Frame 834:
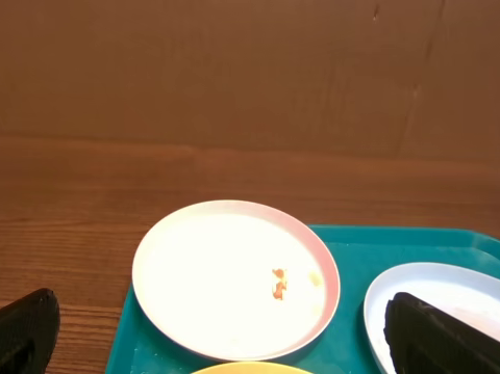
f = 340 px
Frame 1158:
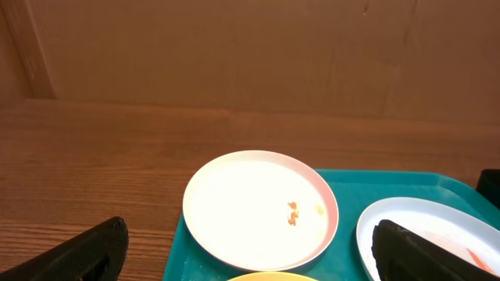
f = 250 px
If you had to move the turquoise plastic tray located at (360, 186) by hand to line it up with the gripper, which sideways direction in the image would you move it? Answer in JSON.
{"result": "left"}
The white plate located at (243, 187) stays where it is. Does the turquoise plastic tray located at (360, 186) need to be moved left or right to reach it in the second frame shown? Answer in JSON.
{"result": "left"}
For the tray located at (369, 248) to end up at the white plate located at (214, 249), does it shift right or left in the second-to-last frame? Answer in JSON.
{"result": "left"}
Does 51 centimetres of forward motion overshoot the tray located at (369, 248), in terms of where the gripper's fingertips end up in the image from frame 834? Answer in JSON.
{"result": true}
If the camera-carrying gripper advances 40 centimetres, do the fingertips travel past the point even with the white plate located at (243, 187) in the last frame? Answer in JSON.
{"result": true}
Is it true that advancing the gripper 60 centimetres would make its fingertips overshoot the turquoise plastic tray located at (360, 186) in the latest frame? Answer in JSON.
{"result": true}
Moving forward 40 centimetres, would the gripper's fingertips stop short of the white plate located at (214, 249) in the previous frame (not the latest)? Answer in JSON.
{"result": false}
